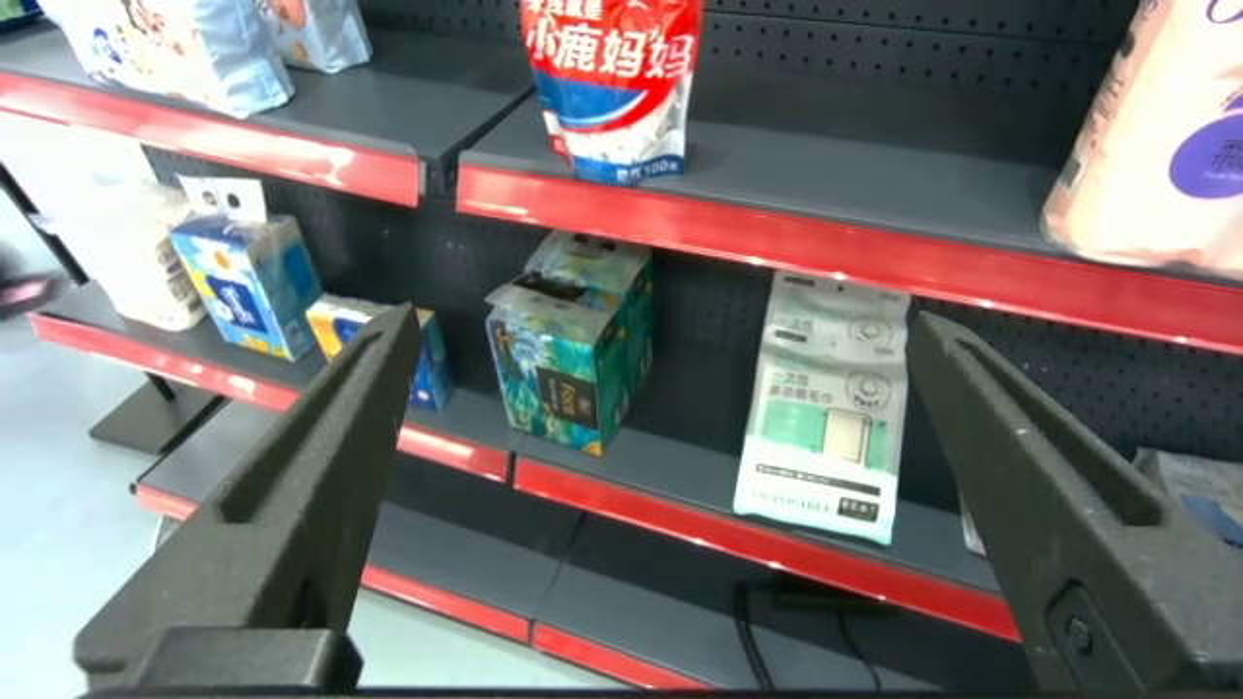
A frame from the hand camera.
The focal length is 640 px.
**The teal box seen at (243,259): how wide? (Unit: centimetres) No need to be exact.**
15 cm

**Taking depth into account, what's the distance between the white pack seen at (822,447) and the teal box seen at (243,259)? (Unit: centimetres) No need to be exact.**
72 cm

